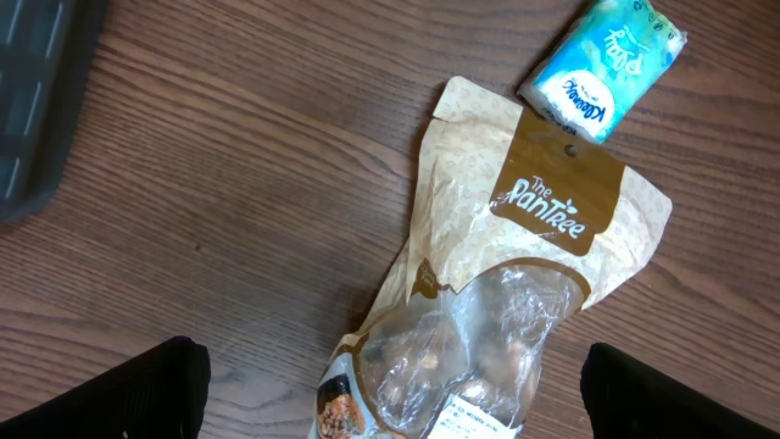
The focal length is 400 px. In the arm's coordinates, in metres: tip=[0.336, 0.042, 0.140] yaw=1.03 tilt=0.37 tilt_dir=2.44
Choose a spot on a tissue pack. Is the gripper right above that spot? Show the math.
Tissue pack: pixel (605, 61)
Where the gripper would land: (374, 254)
Gap right in the picture ≈ 0.121 m
Gap up in the picture ≈ 0.108 m
Picture right, in the arm's axes = (cos(yaw), sin(yaw)) = (cos(1.03), sin(1.03)) = (0.515, 0.857)
Picture up, in the arm's axes = (-sin(yaw), cos(yaw)) = (-0.857, 0.515)
Move = gap right × picture right + gap up × picture up = 0.121 × (0.515, 0.857) + 0.108 × (-0.857, 0.515) = (-0.030, 0.159) m
New position = tip + move = (0.336, 0.042) + (-0.030, 0.159) = (0.306, 0.201) m
Length of the move = √((-0.030)² + 0.159²) = 0.162 m
Lined up (within 0.02 m)? 0.162 ≥ 0.02, so no
